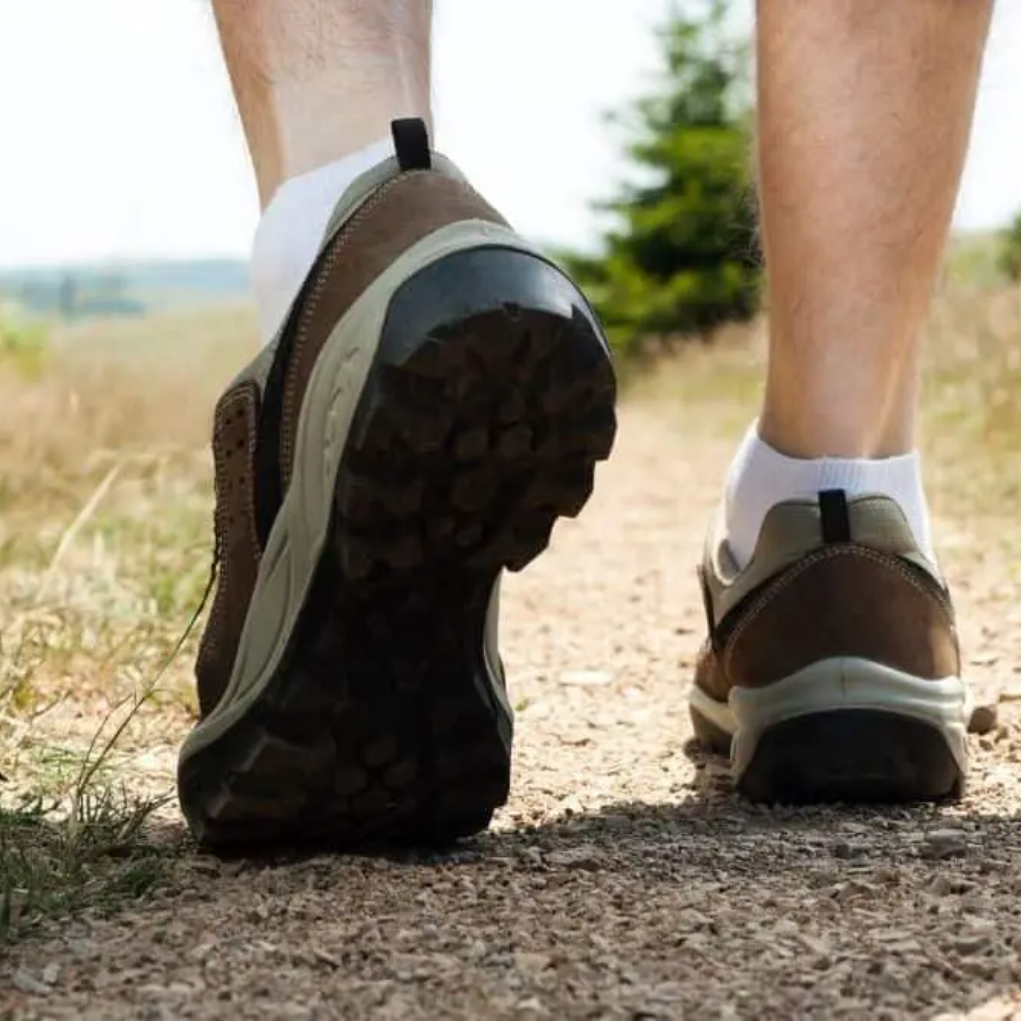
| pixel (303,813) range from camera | 91.6cm |
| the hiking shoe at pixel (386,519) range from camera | 85.5cm |
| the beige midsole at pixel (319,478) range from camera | 87.0cm |
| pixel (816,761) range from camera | 103.8cm |
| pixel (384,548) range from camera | 86.0cm |
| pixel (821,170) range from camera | 105.7cm |
